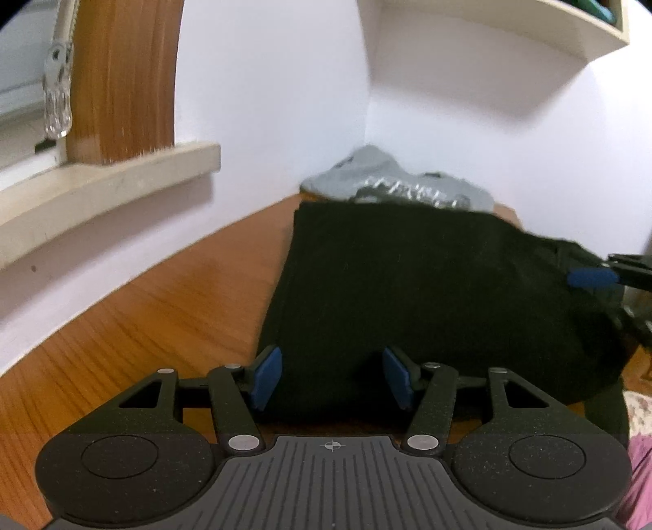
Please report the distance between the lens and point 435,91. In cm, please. 58.7
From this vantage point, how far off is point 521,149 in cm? 56.9
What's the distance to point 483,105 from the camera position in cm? 55.8
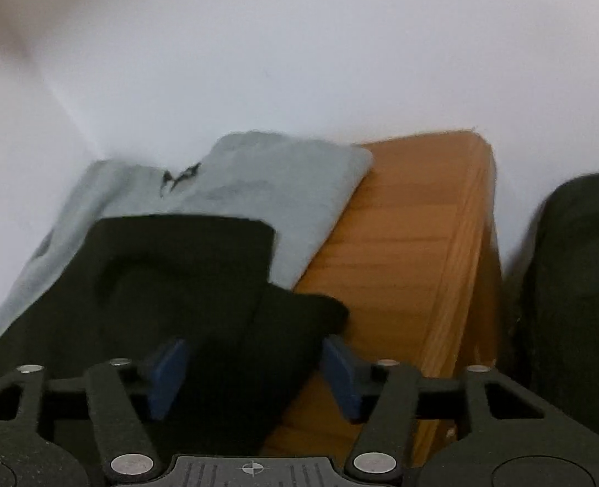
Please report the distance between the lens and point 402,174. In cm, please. 24.5
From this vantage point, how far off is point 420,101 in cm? 25.2
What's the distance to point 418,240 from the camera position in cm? 20.1
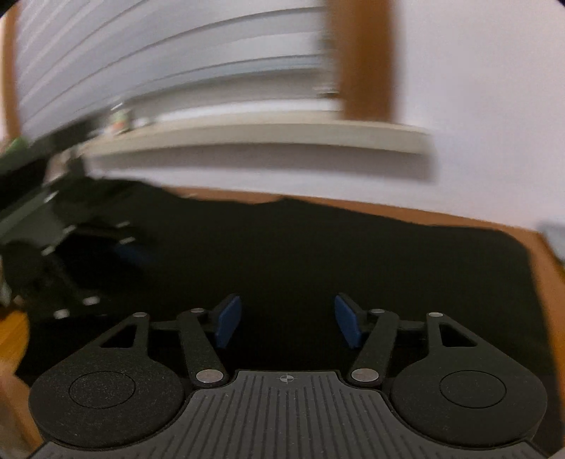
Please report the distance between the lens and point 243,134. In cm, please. 32.0
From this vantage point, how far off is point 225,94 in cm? 41.5
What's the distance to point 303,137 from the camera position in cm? 30.4
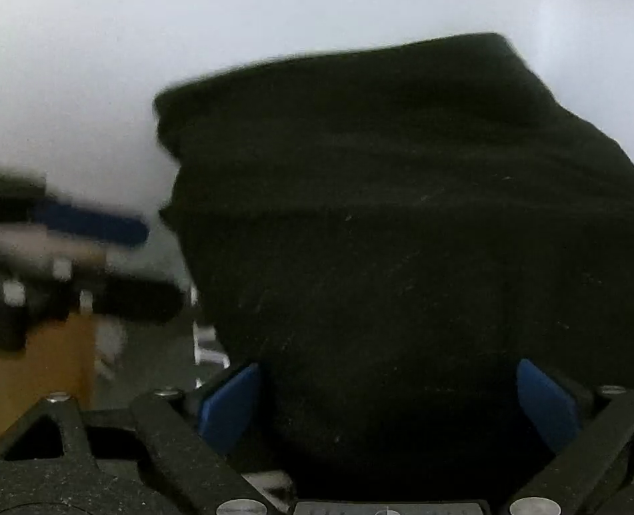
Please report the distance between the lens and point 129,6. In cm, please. 22.6
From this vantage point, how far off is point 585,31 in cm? 27.8
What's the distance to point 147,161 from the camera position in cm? 26.2
